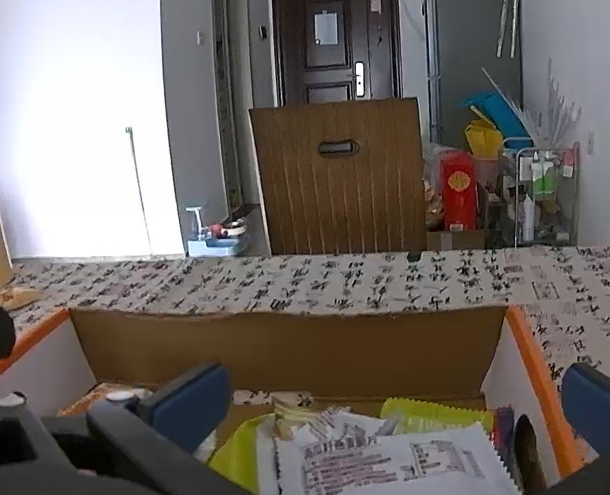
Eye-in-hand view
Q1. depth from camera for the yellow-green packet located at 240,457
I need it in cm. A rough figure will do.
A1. 22 cm.

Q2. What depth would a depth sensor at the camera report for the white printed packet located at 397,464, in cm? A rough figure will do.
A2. 16 cm.

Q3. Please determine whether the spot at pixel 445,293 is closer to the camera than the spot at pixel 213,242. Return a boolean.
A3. True

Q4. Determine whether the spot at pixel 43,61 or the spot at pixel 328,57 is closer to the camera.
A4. The spot at pixel 43,61.

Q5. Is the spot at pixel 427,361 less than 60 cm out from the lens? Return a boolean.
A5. True

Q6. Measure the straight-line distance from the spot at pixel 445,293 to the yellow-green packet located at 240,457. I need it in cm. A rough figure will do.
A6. 32 cm.

